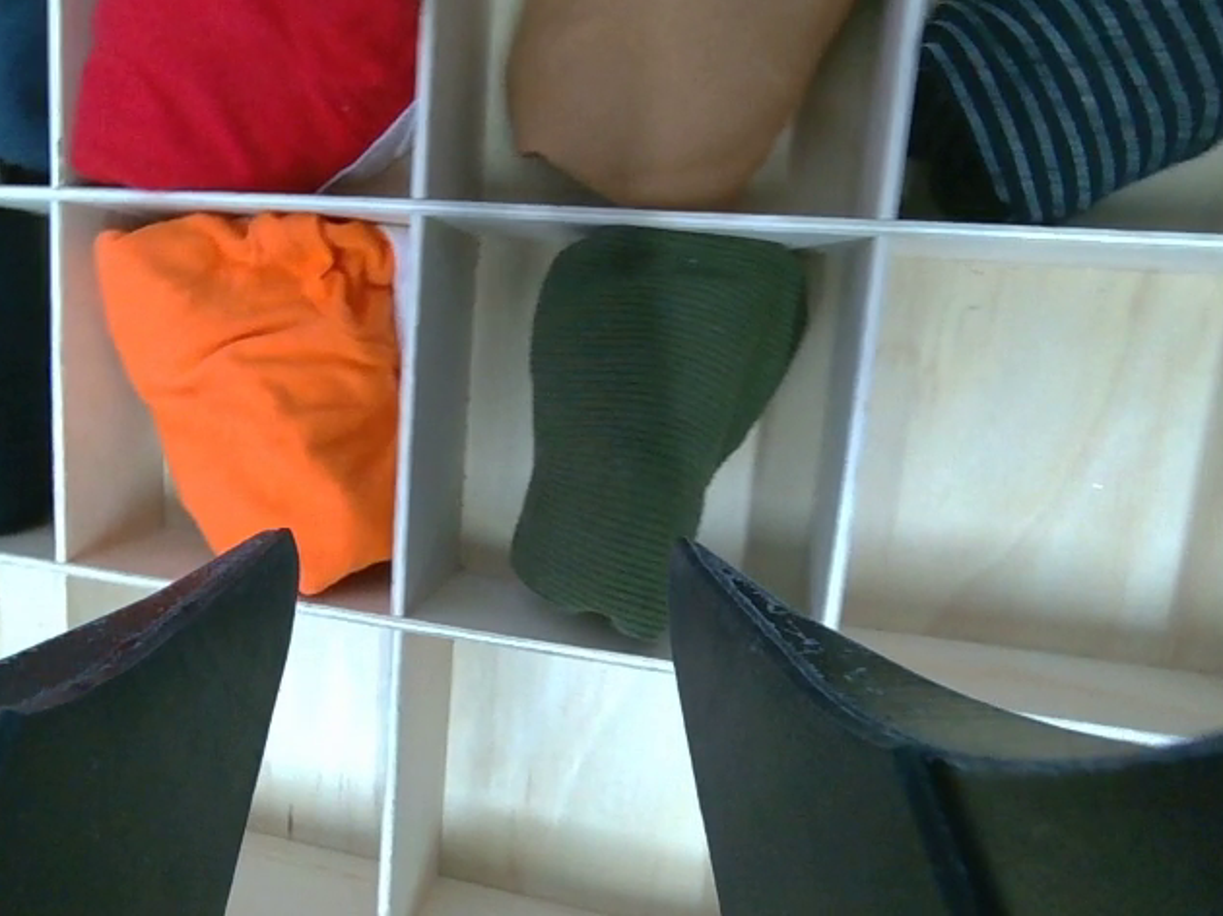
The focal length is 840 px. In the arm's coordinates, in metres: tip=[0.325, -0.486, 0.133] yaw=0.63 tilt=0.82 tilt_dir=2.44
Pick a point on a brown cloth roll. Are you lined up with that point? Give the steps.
Brown cloth roll: pixel (659, 70)
Going straight down, the gripper lands at: (555, 502)
Error right in the image ≈ 0.023 m
Error up in the image ≈ 0.103 m
Image right, in the arm's axes = (cos(yaw), sin(yaw)) = (cos(0.63), sin(0.63)) = (0.808, 0.589)
Image up, in the arm's axes = (-sin(yaw), cos(yaw)) = (-0.589, 0.808)
Move = error right · image right + error up · image up = 0.023 · (0.808, 0.589) + 0.103 · (-0.589, 0.808) = (-0.042, 0.097) m
Goal = tip + move = (0.325, -0.486) + (-0.042, 0.097) = (0.283, -0.389) m
Distance to move = √((-0.042)² + 0.097²) = 0.106 m
Lined up (within 0.02 m)? 0.106 ≥ 0.02, so no
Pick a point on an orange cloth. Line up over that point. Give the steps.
Orange cloth: pixel (247, 299)
Going straight down, the gripper lands at: (555, 502)
Error right in the image ≈ -0.088 m
Error up in the image ≈ 0.051 m
Image right, in the arm's axes = (cos(yaw), sin(yaw)) = (cos(0.63), sin(0.63)) = (0.808, 0.589)
Image up, in the arm's axes = (-sin(yaw), cos(yaw)) = (-0.589, 0.808)
Move = error right · image right + error up · image up = -0.088 · (0.808, 0.589) + 0.051 · (-0.589, 0.808) = (-0.101, -0.011) m
Goal = tip + move = (0.325, -0.486) + (-0.101, -0.011) = (0.224, -0.497) m
Distance to move = √((-0.101)² + (-0.011)²) = 0.102 m
Lined up to begin with (within 0.02 m)? 0.102 ≥ 0.02, so no
